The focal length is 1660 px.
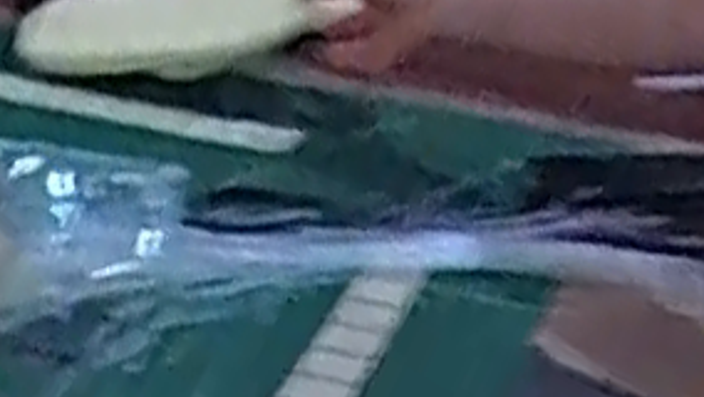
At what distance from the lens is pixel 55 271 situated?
3.641 feet

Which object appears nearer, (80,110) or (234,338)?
(234,338)

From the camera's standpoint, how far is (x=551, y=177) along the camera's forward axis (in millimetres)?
1350

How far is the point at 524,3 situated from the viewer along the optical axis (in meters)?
1.312

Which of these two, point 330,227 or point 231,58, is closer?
point 330,227

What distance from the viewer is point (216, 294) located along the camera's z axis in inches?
44.94

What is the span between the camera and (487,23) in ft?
4.459

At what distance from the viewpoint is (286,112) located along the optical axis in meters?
1.471

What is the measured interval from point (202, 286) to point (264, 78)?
0.379 meters

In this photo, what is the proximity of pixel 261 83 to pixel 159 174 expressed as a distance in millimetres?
316

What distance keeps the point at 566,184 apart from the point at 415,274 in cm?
24.2

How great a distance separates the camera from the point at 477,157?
137.5cm

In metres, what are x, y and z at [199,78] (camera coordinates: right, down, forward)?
(-0.139, -0.109, 1.502)

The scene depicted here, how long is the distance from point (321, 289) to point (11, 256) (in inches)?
8.32

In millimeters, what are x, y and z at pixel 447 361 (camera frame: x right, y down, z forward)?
(59, 100, 1024)

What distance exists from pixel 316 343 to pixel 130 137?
0.372 m

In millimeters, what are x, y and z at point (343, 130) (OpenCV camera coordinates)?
(-8, -59, 1430)

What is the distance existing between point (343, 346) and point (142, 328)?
13.6cm

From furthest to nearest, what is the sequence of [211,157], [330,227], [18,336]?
[211,157], [330,227], [18,336]

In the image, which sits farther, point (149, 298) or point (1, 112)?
point (1, 112)

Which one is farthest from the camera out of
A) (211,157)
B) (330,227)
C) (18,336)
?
(211,157)

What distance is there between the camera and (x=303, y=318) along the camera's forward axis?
1.121 metres

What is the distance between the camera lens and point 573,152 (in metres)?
1.332
